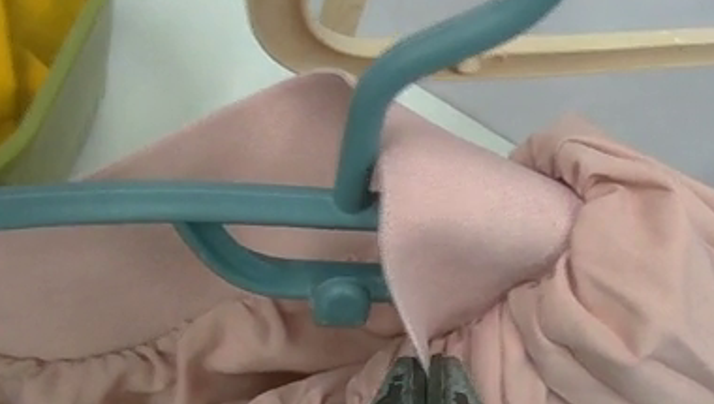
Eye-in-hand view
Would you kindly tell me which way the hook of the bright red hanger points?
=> The hanger with its hook in the foreground is teal rather than bright red, and its hook points toward the upper right.
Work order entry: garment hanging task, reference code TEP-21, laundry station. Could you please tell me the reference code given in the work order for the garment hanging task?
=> TEP-21
How far from the spot at x=267, y=348 is the spot at x=190, y=94 (millimeters)? Just the number.
=> 510
Depth check: is the spot at x=190, y=94 in front of the spot at x=495, y=194 from the camera's point of view?
=> nope
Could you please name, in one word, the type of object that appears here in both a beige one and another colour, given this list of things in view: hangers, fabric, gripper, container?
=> Hangers
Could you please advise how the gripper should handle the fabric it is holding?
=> Gently, without tugging or snagging it.
what's the real distance the spot at x=320, y=111 to the pink skirt at x=658, y=333
In millimeters, please. Just the number.
=> 86
